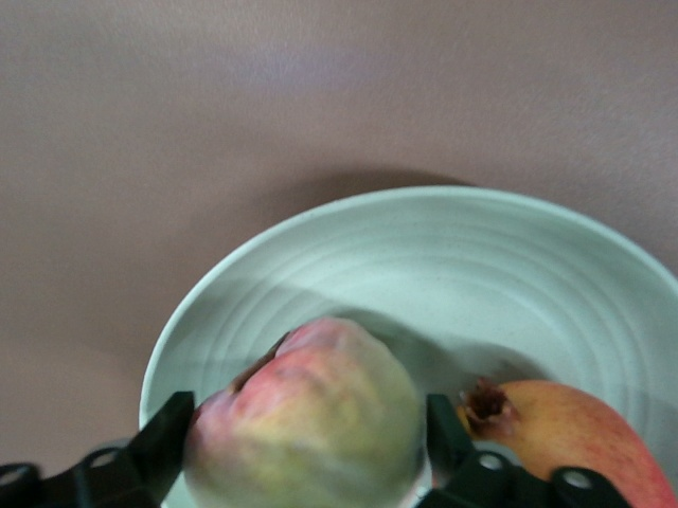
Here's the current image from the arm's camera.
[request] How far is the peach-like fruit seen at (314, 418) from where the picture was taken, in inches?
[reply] around 4.6 inches
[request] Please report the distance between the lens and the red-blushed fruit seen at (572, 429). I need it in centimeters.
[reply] around 12.8 centimeters
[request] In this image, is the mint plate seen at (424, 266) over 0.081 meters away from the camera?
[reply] yes
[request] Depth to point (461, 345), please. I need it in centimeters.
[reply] around 16.9 centimeters
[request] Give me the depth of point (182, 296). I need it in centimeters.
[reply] around 17.7 centimeters
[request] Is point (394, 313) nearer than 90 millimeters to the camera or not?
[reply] no
